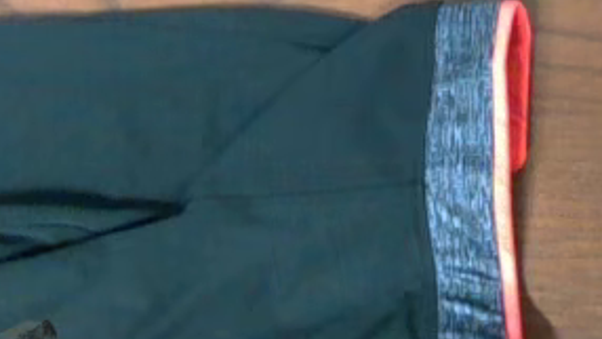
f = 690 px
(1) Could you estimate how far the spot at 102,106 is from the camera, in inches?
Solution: It's 18.6 in away.
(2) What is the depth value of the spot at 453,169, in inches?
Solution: 14.0 in, roughly.
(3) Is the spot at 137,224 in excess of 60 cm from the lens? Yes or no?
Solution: No.
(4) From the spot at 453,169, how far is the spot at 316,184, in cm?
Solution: It's about 9.1 cm.
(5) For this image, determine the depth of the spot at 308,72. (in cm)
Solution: Somewhere near 42.4 cm.
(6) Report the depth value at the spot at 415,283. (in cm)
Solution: Estimated at 37.8 cm.
